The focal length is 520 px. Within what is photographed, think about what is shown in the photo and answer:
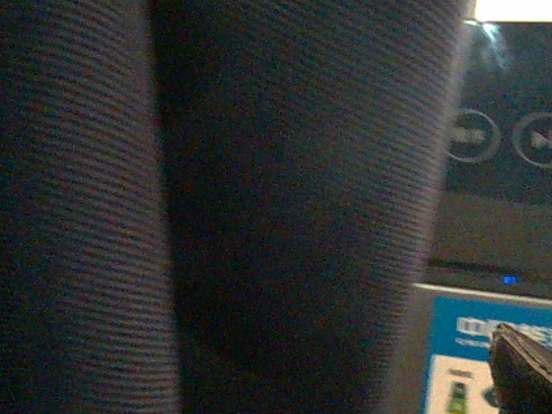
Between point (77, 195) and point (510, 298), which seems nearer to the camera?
point (77, 195)

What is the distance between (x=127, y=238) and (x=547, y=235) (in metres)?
0.149

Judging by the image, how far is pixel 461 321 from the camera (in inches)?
6.66

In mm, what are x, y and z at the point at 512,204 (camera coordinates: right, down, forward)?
(74, -1, 173)

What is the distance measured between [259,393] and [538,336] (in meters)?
0.116

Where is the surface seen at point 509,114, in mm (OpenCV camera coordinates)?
(74, -29, 175)

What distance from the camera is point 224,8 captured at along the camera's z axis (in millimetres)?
70

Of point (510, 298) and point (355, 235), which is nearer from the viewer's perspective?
point (355, 235)

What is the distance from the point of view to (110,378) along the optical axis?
0.061 meters

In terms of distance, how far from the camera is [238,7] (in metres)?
0.069

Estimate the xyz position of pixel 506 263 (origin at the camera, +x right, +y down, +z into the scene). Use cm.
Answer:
(7.2, 1.8, 17.1)

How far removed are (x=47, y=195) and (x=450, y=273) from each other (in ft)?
0.470

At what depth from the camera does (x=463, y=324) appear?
0.169 meters

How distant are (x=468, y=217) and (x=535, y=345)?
0.284ft

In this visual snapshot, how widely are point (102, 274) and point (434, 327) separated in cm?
13.4

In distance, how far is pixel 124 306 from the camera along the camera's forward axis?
0.062 meters

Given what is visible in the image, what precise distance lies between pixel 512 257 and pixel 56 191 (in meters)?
0.151

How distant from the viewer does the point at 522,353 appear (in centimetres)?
9.3

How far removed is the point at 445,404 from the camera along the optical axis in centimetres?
16.8

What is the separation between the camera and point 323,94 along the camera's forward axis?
7.1 cm
